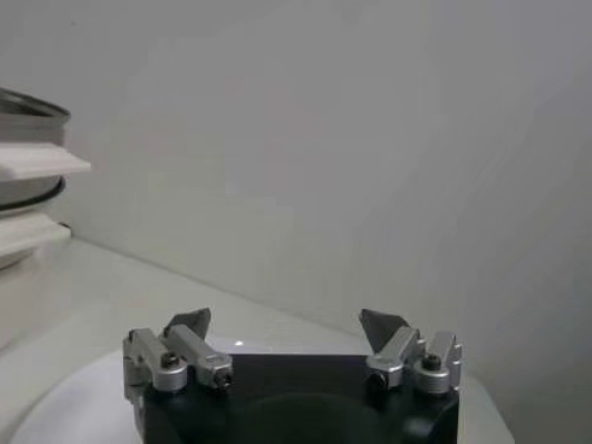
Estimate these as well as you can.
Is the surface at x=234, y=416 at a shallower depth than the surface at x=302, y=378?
yes
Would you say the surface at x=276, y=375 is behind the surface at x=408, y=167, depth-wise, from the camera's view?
no
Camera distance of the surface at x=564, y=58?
around 18.6 in
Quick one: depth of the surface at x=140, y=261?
around 24.1 in
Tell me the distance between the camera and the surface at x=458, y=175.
around 20.3 in
